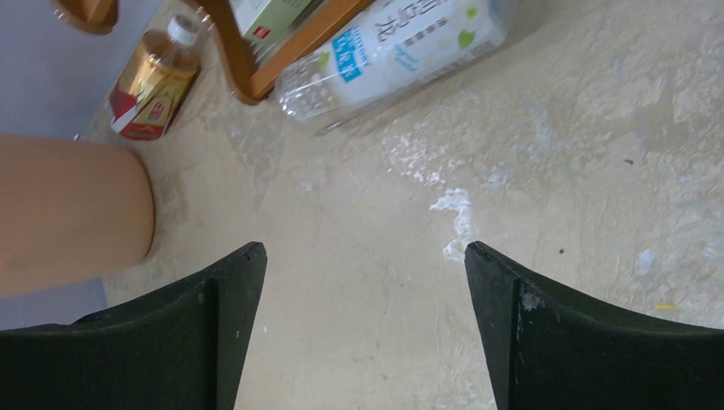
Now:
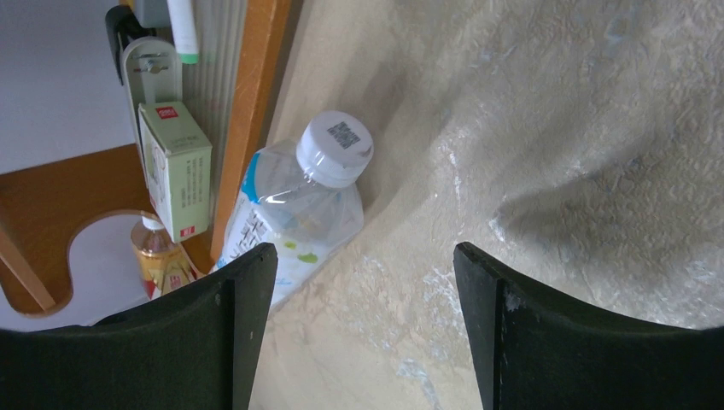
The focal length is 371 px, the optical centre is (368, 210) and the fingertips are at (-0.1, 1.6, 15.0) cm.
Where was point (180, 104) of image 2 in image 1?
out of view
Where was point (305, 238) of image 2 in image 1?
[487, 8]
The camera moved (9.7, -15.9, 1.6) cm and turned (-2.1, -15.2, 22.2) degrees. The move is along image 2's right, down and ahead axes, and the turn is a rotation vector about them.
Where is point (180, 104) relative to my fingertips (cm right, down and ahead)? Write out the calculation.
Same point in image 1: out of view, so can't triangulate
Depth by eye ≈ 28.1 cm
Right of the camera ≈ -14.5 cm
Down from the camera ≈ -8.1 cm
Offset = (right, down, depth) - fingertips = (-14.5, -8.1, 28.1) - (-0.1, 1.6, 15.0) = (-14.4, -9.7, 13.1) cm
Between the fingers? no
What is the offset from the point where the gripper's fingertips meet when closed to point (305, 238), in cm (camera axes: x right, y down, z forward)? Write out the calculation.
Same point in image 1: (487, 8)
Lens distortion: small
Without the rotation = (487, 8) rotated by (2.1, 15.2, -22.2) degrees = (505, -86)
Parallax in y = -86 - 238 = -324 px
Pixels from centre = -86 - 210 = -296 px
Depth = (focal length × move down - pixels from centre × move ahead) / parallax = (371 × (-15.9) - (-296) × 1.6) / (-324) = (-5898.9 - (-473.6)) / (-324) = -5425.3 / (-324) = 16.7 cm
Right of the camera = (x - centre x) × depth / focal length = (305 - 368) × 16.7 / 371 = -2.8 cm
Down from the camera = (y - centre y) × depth / focal length = (238 - 210) × 16.7 / 371 = 1.3 cm
Offset = (right, down, depth) - fingertips = (-2.8, 1.3, 16.7) - (-0.1, 1.6, 15.0) = (-2.7, -0.3, 1.7) cm
Between the fingers? maybe
